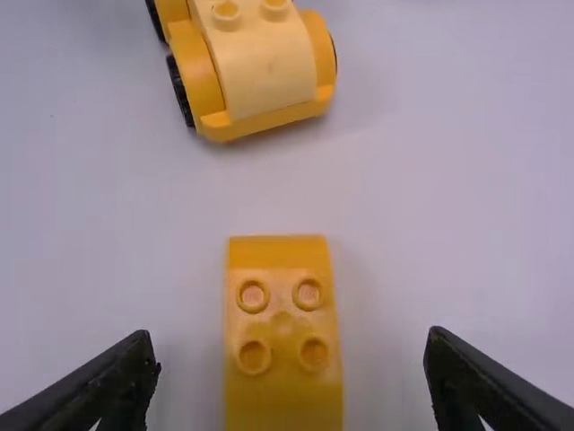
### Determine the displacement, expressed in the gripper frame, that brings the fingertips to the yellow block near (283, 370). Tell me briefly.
Shift 0.2cm left, 0.0cm down and 0.7cm back.

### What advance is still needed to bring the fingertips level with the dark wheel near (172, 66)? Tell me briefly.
6.1cm in the pointing direction.

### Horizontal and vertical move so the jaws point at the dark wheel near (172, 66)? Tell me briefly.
Adjust 4.1cm left and 6.7cm up.

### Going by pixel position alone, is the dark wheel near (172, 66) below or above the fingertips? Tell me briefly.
The dark wheel near (172, 66) appears above the fingertips in the picture.

